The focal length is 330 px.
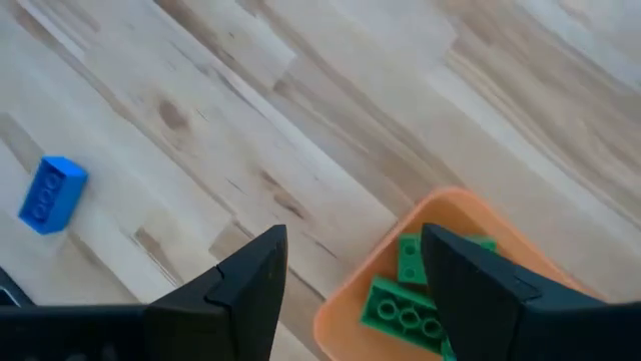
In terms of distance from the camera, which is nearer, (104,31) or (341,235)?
(341,235)

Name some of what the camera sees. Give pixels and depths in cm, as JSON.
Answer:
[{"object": "orange bin", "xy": [348, 319], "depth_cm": 25.9}]

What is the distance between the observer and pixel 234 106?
0.269 meters

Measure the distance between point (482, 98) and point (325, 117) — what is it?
11.4 centimetres

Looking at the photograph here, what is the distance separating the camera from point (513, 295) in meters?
0.061

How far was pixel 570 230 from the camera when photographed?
0.223m

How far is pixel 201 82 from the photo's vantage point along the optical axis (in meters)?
0.274

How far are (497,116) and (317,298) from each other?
0.193m

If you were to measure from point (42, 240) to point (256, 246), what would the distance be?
35.3cm

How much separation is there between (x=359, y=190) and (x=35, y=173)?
0.948 ft

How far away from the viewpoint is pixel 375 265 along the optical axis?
25.2 cm

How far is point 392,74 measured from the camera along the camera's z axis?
241 mm

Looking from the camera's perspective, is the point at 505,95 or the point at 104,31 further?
the point at 104,31

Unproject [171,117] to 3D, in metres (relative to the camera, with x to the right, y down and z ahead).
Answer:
(-0.135, -0.055, 0.282)

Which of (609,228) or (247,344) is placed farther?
(609,228)

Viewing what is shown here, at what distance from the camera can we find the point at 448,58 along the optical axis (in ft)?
0.763

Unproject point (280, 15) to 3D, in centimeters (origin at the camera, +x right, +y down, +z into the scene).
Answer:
(-3.6, -13.1, 25.6)

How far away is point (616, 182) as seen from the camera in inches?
8.49
